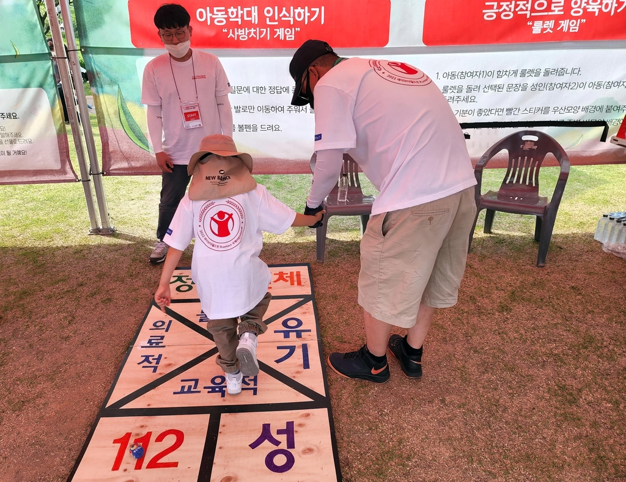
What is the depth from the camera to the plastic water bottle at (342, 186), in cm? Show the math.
Opposite edges: (345, 173), (342, 203)
Real size across the line of sight ≈ 26.6 cm
Size in the image = sqrt((345 - 342)^2 + (203 - 173)^2) = 30 px
Focal length ≈ 440 px
Depth = focal length * real size / size in the image = 440 * 26.6 / 30 = 390.1 cm
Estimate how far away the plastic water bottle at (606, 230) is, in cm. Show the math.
Opposite edges: (612, 213), (600, 242)
Real size across the line of sight ≈ 29.5 cm
Size in the image = sqrt((612 - 600)^2 + (242 - 213)^2) = 31 px
Depth = focal length * real size / size in the image = 440 * 29.5 / 31 = 418.7 cm
